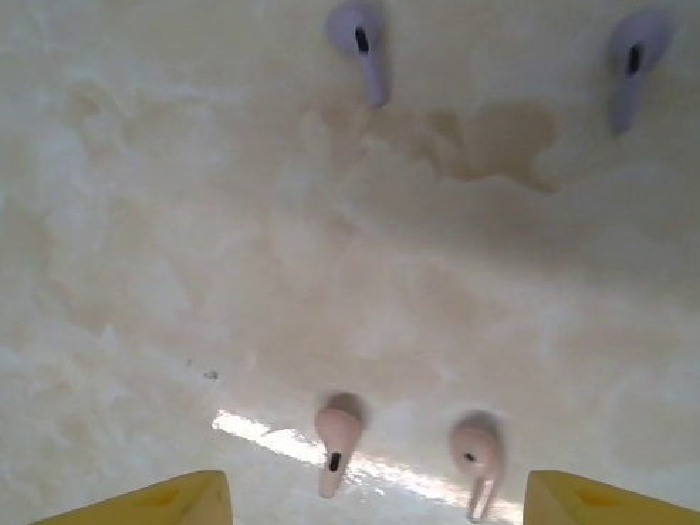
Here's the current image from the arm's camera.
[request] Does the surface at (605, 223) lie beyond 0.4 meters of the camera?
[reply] No
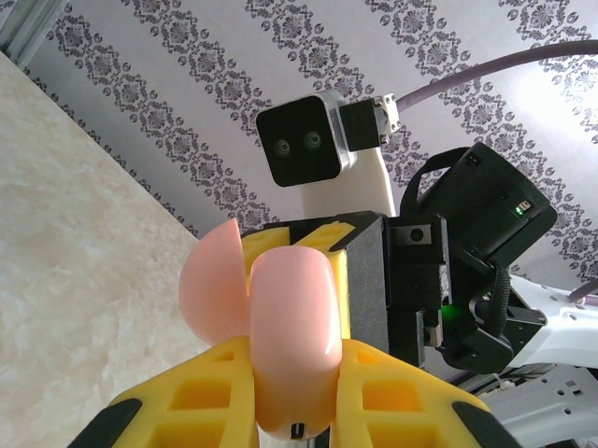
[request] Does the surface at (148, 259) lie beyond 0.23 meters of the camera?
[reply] Yes
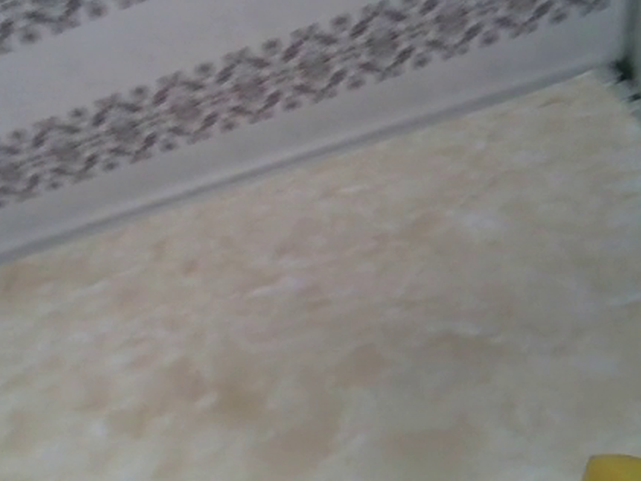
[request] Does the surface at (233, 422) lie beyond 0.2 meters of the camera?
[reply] Yes
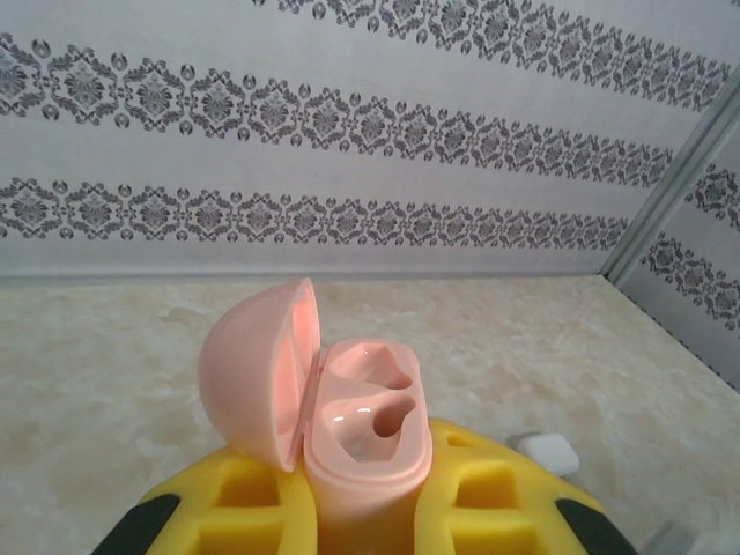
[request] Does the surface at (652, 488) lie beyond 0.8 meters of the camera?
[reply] No
